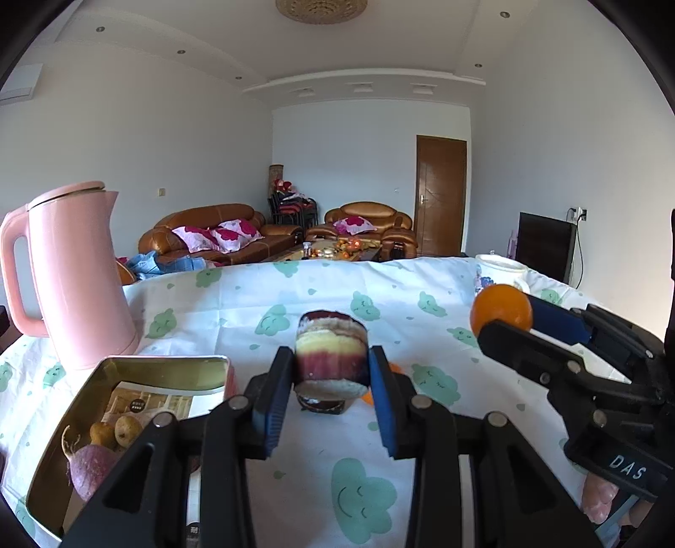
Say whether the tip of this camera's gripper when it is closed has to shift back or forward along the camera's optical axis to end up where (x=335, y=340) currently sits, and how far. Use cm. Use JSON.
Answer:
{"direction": "back", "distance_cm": 2.0}

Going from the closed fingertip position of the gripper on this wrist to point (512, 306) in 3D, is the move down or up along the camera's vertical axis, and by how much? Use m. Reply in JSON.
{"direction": "up", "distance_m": 0.026}

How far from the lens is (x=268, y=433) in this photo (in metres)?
0.069

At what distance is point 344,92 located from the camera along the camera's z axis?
3397mm

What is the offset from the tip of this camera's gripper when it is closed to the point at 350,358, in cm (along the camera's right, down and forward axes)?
(0.9, -0.5, -2.3)

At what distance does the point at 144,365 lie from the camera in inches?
7.71

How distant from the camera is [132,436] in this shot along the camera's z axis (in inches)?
5.47

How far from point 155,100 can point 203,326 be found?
307.5cm

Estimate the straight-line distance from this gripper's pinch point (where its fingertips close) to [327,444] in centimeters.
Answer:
10.1

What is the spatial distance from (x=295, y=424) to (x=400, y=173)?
4366 millimetres

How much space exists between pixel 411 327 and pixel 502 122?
342.1cm

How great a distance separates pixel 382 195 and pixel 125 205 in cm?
370.8

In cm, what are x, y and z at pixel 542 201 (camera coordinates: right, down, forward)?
(193.7, -79.3, 165.7)

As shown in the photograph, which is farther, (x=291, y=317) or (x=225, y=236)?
(x=225, y=236)

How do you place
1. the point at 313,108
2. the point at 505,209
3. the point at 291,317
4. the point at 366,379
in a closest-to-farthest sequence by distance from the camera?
the point at 366,379
the point at 291,317
the point at 505,209
the point at 313,108

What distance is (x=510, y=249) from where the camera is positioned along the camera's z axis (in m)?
1.898

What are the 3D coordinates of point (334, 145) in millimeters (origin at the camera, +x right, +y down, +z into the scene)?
(80, -2478, 3989)

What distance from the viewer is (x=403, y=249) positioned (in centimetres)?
326.8

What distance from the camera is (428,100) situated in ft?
10.878

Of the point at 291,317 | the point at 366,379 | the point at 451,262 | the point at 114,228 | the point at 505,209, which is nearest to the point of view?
the point at 366,379

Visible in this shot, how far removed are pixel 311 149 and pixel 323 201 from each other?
3.295ft

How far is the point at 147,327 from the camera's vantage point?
0.322 m

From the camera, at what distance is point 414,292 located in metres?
0.440

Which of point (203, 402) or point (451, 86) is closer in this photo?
point (203, 402)

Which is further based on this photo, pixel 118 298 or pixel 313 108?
pixel 313 108

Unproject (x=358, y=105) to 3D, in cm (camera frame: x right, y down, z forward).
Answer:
(49.9, -319.4, 364.9)

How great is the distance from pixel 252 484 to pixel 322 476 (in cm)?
5.1
